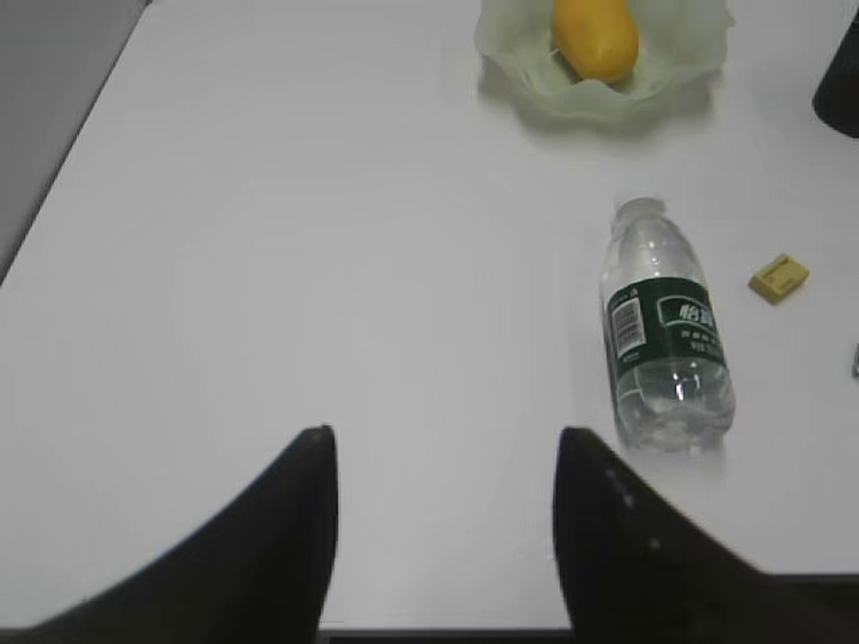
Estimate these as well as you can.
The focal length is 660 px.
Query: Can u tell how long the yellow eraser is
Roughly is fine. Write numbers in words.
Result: three centimetres
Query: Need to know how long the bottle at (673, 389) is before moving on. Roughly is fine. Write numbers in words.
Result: sixteen centimetres
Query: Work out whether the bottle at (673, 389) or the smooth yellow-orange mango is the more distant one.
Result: the smooth yellow-orange mango
